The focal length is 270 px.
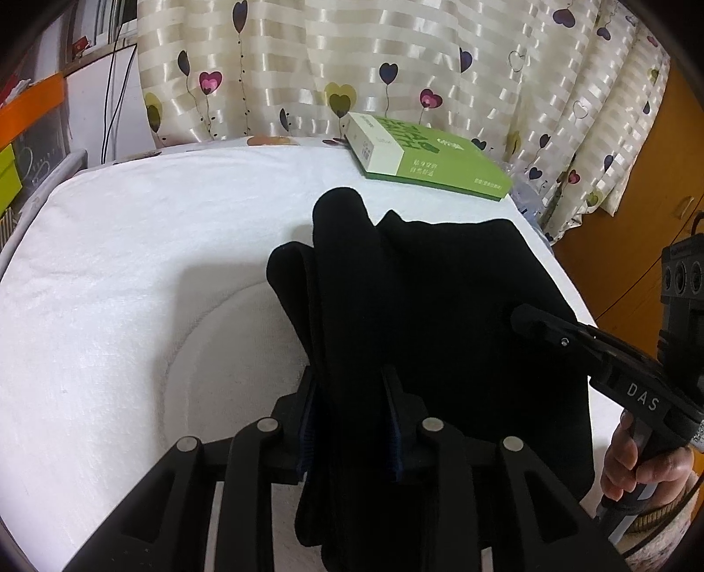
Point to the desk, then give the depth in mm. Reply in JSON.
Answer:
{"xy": [131, 273], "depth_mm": 161}

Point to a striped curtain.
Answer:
[396, 66]

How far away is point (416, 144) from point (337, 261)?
10.87 inches

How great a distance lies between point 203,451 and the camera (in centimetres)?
6.5

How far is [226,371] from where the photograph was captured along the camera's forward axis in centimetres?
14.4

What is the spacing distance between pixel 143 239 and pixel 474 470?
26.5 centimetres

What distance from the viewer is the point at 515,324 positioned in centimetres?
13.3

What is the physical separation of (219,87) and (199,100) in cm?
6.8

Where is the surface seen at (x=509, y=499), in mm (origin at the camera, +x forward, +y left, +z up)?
(45, -40, -49)

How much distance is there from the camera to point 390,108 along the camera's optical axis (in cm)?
41.6

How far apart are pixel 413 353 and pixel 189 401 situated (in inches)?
4.96

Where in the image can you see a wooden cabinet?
(650,198)

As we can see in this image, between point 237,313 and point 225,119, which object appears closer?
point 237,313

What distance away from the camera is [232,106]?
35.4 cm

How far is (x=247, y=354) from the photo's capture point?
15.3 centimetres

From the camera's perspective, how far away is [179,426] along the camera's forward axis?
118 mm

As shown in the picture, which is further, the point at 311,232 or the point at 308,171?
the point at 308,171

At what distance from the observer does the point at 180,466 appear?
0.055 meters

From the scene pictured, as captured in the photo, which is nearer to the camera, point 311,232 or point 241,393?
point 241,393

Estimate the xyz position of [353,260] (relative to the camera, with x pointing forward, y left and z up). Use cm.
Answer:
(11.9, -0.3, 1.9)
